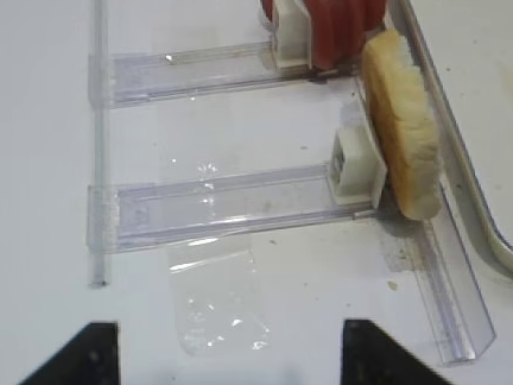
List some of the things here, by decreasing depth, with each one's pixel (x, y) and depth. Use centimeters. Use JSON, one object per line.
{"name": "clear plastic sheet", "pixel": [219, 308], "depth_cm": 29.0}
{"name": "white plastic block", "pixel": [358, 168], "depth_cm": 28.2}
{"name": "bread slice", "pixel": [399, 112], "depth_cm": 23.9}

